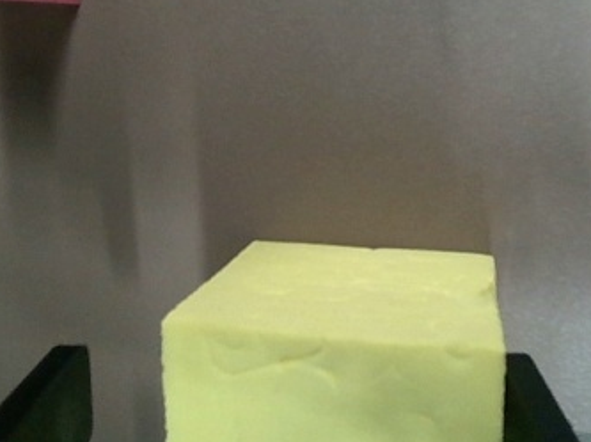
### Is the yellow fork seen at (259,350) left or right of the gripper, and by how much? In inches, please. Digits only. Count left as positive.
No yellow fork visible

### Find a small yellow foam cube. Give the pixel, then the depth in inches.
(332,398), 4.8 inches

